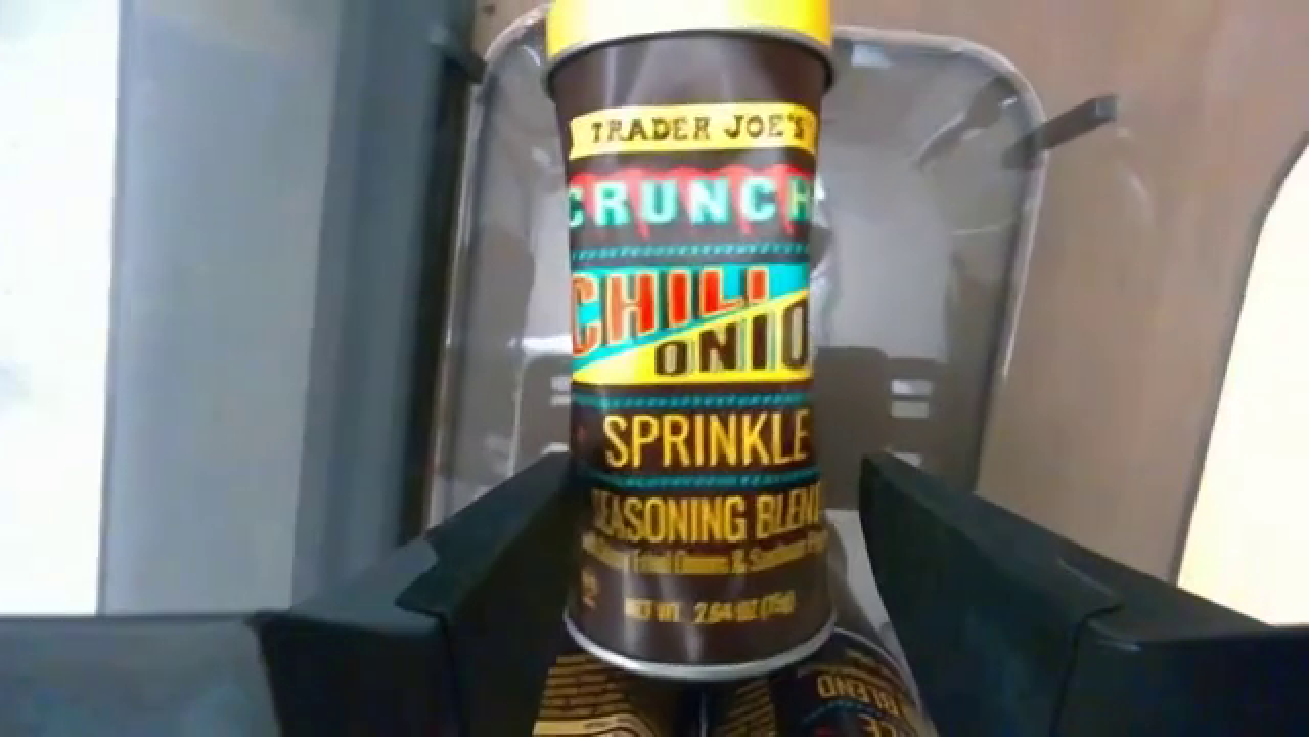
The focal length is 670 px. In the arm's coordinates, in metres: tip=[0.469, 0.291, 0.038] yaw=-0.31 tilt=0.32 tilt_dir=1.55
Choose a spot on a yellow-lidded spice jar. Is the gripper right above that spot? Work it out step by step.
Yellow-lidded spice jar: pixel (696, 351)
Spot straight below the gripper: (721, 490)
Gap right in the image ≈ -0.003 m
Gap up in the image ≈ 0.023 m
Image right, in the arm's axes = (cos(yaw), sin(yaw)) = (cos(-0.31), sin(-0.31)) = (0.952, -0.305)
Image up, in the arm's axes = (-sin(yaw), cos(yaw)) = (0.305, 0.952)
Move = gap right × image right + gap up × image up = -0.003 × (0.952, -0.305) + 0.023 × (0.305, 0.952) = (0.004, 0.023) m
Goal = tip + move = (0.469, 0.291) + (0.004, 0.023) = (0.473, 0.314) m
Distance to move = √(0.004² + 0.023²) = 0.023 m
Lined up (within 0.02 m)? 0.023 ≥ 0.02, so no
